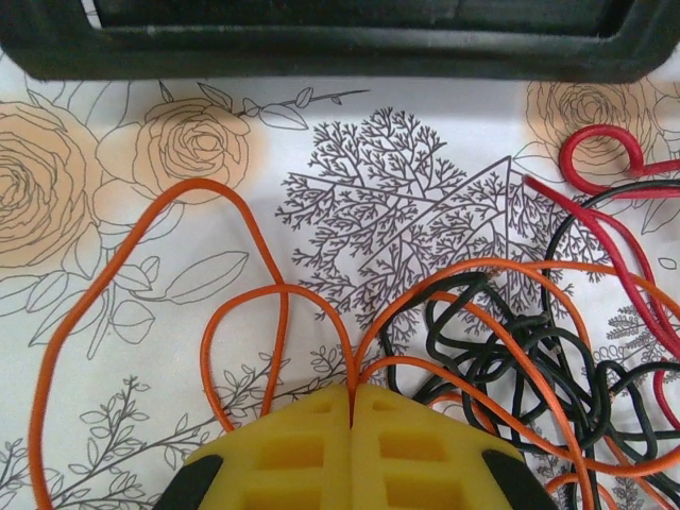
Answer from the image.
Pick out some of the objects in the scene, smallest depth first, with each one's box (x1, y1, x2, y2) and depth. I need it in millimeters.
1. black plastic tray: [0, 0, 680, 82]; 76 mm
2. black cable: [379, 271, 680, 508]; 98 mm
3. red cable: [653, 371, 680, 430]; 107 mm
4. black cable: [541, 180, 680, 324]; 109 mm
5. red cable: [589, 210, 680, 344]; 109 mm
6. red cable: [560, 124, 680, 199]; 111 mm

